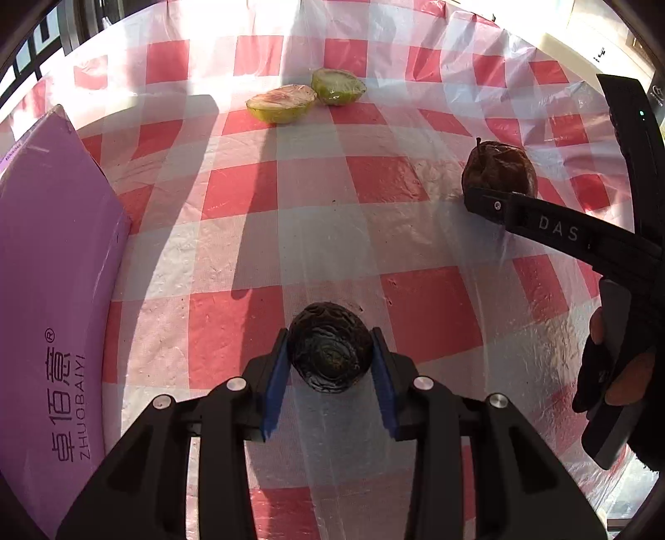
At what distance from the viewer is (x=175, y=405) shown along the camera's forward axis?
2.53 inches

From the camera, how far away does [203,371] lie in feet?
0.385

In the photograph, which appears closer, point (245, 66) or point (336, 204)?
point (336, 204)

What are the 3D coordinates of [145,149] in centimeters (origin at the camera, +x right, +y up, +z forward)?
(-20.5, 13.7, 20.3)

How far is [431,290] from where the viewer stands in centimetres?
14.8

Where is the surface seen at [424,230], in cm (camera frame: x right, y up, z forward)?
(6.5, 3.0, 16.8)

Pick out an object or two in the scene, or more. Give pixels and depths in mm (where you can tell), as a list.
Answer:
- purple box (50, 299)
- red-and-white checked tablecloth (374, 233): 164 mm
- small dark wrinkled fruit (331, 353): 104 mm

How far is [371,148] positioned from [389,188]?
53mm

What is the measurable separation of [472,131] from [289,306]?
11.97 inches

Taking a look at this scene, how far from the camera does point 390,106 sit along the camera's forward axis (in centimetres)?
25.4

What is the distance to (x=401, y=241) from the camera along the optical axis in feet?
0.533

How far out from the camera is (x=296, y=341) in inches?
4.16

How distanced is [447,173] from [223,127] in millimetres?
225

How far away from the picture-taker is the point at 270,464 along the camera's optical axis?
9.9cm

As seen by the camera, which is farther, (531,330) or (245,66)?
(245,66)

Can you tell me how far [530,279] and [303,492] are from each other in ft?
0.691

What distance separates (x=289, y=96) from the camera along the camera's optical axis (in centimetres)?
19.7

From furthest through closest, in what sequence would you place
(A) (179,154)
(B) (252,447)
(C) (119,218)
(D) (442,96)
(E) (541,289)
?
(D) (442,96)
(A) (179,154)
(E) (541,289)
(C) (119,218)
(B) (252,447)
